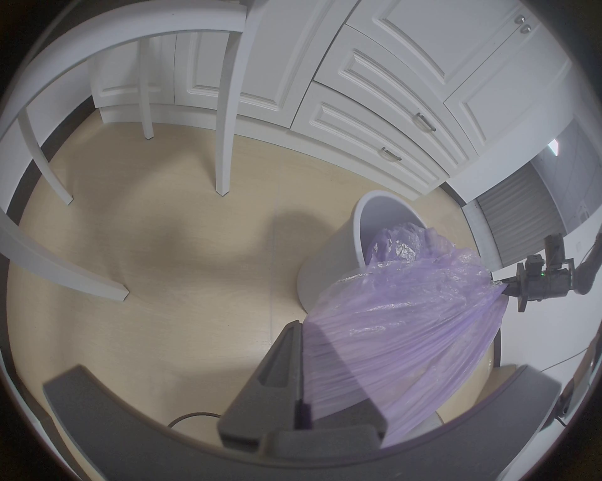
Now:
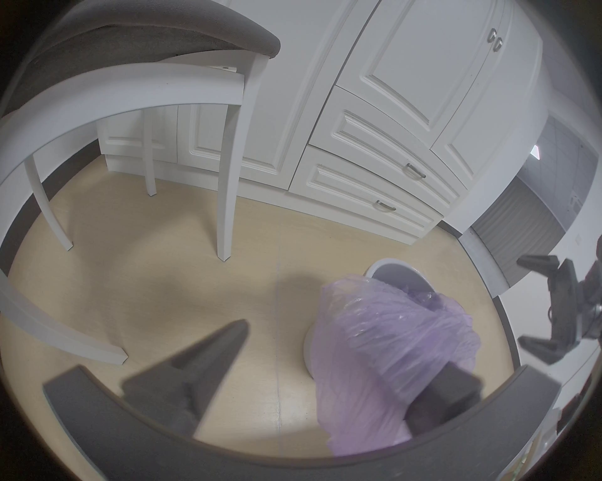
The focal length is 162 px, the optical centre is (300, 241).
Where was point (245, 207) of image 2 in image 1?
[245, 145]
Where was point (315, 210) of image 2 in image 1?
[318, 152]
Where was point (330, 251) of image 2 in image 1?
[330, 193]
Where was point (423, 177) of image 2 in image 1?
[433, 130]
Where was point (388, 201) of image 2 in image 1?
[394, 149]
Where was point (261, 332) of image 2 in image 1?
[257, 262]
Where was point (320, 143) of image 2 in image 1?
[326, 80]
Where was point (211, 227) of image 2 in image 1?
[209, 164]
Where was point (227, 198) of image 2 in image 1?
[225, 126]
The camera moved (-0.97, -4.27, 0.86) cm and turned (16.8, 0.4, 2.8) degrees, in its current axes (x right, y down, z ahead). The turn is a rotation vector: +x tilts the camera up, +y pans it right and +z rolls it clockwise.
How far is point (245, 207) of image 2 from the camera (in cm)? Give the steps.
Match in image 1: (245, 145)
Lens distortion: too large to triangulate
Depth by eye ≈ 56.0 cm
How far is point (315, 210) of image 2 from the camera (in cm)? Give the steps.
Match in image 1: (318, 152)
Lens distortion: too large to triangulate
Depth by eye ≈ 64.9 cm
